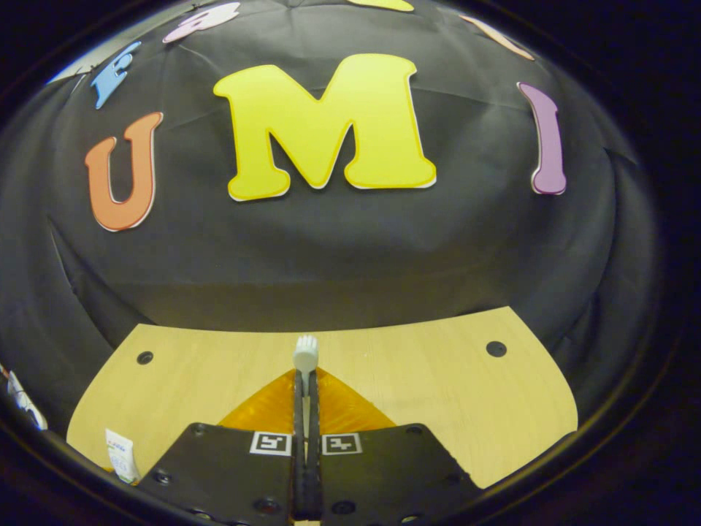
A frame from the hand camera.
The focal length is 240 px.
> camera to the point at <136, 324> distance pls
Measure in m.
0.45m
> What's the depth of the point at <153, 359> in this frame? Measure in m.
0.37m
> depth from camera for the point at <188, 142>
Measure in m.
0.30m
> Give the 3D distance separating the point at <136, 324> and the point at <188, 142>. Measure in m.
0.56m
> From this vantage point, how far off is the point at <505, 262>? Measure in m.
0.44m
